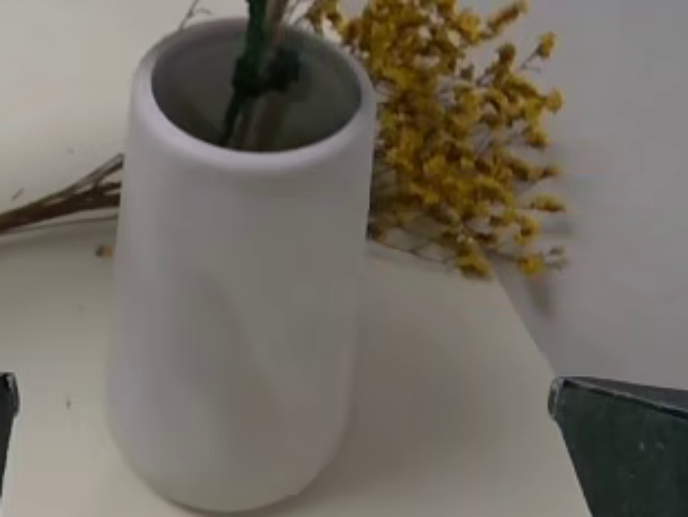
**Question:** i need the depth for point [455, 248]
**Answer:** Its depth is about 36.6 cm.

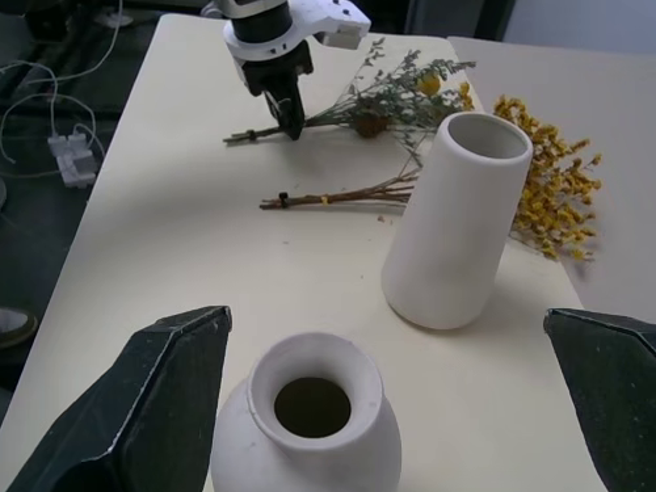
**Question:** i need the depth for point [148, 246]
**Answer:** Its depth is about 39.3 cm.

